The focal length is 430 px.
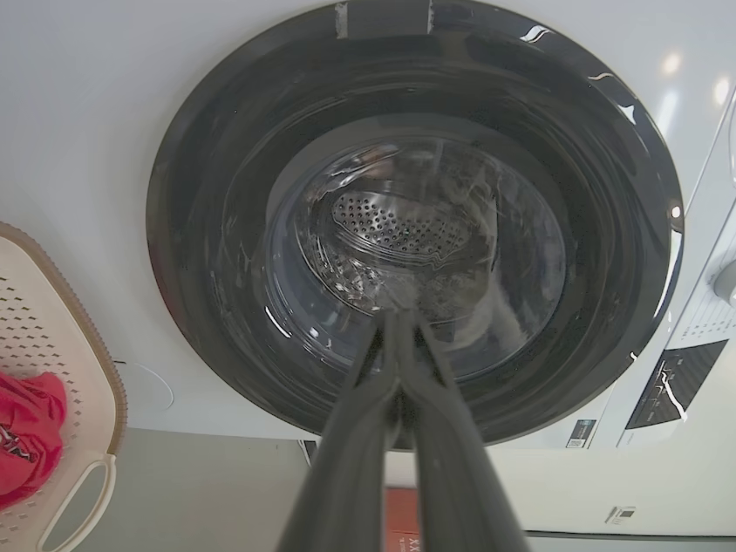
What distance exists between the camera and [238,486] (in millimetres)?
1054

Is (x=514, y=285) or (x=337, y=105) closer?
(x=337, y=105)

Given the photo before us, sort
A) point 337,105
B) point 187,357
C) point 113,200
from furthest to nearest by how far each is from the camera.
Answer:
point 187,357
point 113,200
point 337,105

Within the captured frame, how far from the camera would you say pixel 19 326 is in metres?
0.447

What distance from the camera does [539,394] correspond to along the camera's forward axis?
45.8 centimetres

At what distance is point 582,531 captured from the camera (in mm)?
820

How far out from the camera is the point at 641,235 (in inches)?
12.73

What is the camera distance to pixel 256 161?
1.177 feet

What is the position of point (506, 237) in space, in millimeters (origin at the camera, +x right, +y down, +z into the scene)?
(133, -37, 402)

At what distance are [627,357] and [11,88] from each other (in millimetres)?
612

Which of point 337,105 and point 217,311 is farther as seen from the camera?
point 217,311

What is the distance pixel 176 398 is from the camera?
614mm

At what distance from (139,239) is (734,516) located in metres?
1.058

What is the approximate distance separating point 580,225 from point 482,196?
3.45 inches

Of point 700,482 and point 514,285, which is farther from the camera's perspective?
point 700,482

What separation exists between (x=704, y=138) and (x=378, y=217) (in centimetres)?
28.7

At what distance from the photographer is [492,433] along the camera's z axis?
497 millimetres

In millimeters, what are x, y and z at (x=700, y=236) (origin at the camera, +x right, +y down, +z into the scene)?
(303, -35, 359)

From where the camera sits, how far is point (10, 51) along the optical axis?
34.6 cm

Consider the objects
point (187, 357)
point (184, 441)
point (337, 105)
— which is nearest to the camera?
point (337, 105)

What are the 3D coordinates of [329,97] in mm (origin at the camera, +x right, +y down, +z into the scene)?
(-29, -134, 315)

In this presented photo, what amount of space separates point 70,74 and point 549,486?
0.858 m

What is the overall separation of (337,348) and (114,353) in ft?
0.976
